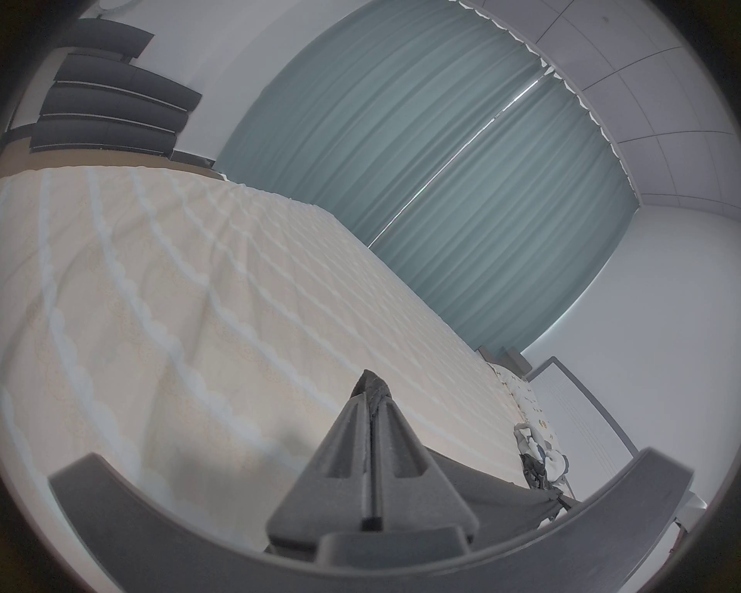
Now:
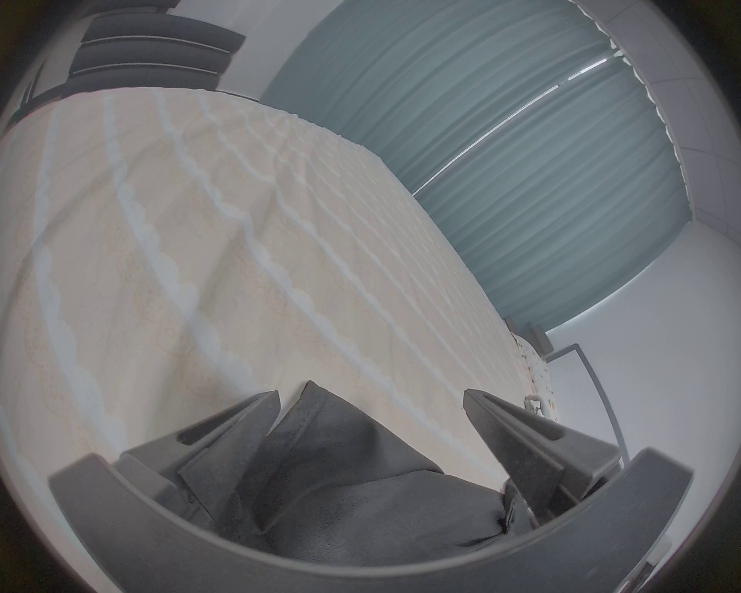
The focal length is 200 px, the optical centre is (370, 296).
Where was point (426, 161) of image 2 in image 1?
[378, 211]
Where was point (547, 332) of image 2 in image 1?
[522, 353]
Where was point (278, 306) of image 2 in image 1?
[219, 442]
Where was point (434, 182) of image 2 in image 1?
[388, 231]
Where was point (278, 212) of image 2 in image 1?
[212, 319]
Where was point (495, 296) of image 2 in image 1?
[464, 329]
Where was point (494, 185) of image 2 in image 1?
[445, 225]
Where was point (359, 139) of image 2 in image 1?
[313, 196]
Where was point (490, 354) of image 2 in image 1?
[468, 400]
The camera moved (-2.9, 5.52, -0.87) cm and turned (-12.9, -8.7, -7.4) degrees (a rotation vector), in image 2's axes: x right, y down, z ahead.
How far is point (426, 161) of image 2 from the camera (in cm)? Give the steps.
Same point in image 1: (378, 211)
Lens distortion: too large to triangulate
Depth by eye ~ 119.2 cm
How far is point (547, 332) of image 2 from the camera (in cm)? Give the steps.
Same point in image 1: (522, 353)
Lens distortion: too large to triangulate
Depth by eye ~ 151.4 cm
